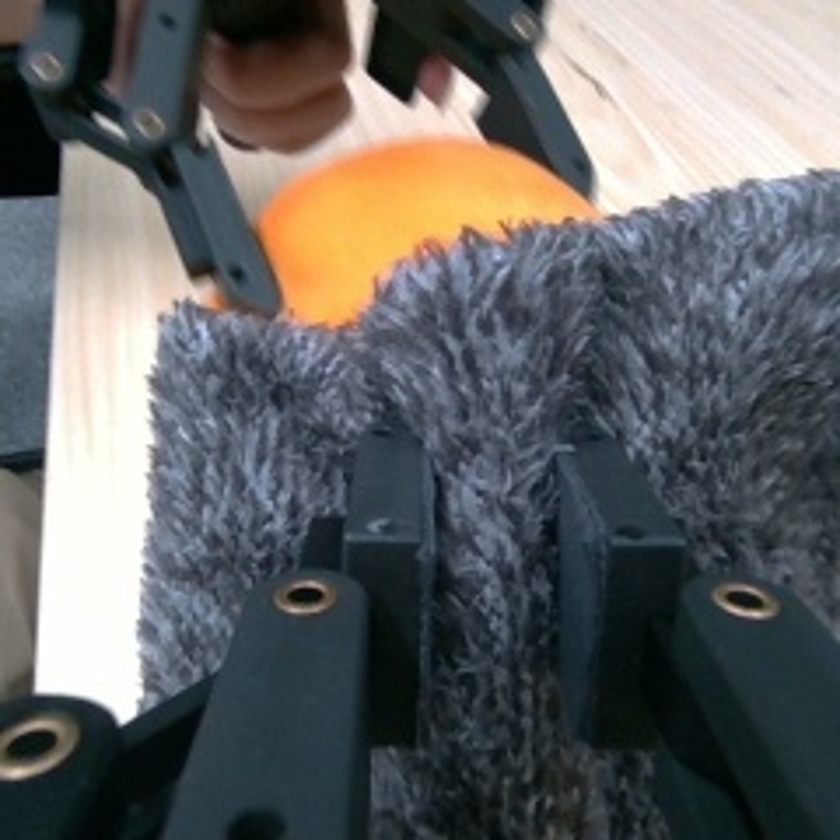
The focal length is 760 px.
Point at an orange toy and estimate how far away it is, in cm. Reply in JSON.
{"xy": [393, 201], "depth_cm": 13.8}
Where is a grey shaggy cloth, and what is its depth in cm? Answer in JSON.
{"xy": [719, 323], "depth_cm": 8.4}
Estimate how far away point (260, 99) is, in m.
0.212
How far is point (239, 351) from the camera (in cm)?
8.6
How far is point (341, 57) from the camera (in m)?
0.213
